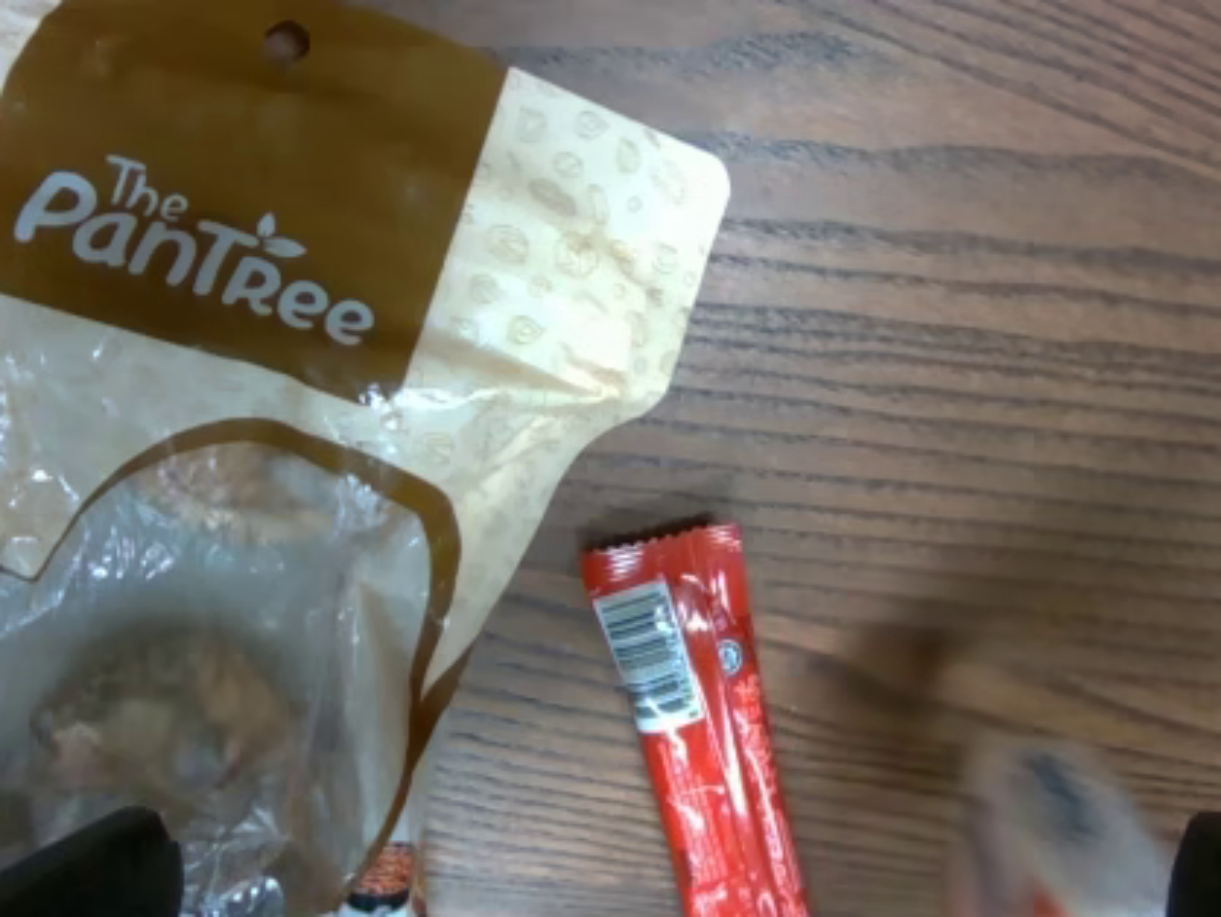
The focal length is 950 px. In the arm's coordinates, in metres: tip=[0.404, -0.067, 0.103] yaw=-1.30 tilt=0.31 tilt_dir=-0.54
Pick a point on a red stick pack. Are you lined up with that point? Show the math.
Red stick pack: at (670, 594)
Going straight down, the gripper lands at: (537, 564)
Error right in the picture ≈ 0.026 m
Error up in the picture ≈ -0.005 m
Picture right, in the arm's axes = (cos(yaw), sin(yaw)) = (cos(-1.30), sin(-1.30)) = (0.267, -0.964)
Picture up, in the arm's axes = (-sin(yaw), cos(yaw)) = (0.964, 0.267)
Move = error right * picture right + error up * picture up = 0.026 * (0.267, -0.964) + (-0.005) * (0.964, 0.267) = (0.002, -0.026) m
Target = tip + move = (0.404, -0.067) + (0.002, -0.026) = (0.406, -0.093) m
Distance to move = sqrt(0.002^2 + (-0.026)^2) = 0.026 m
Lined up (within 0.02 m)? 0.026 >= 0.02, so no
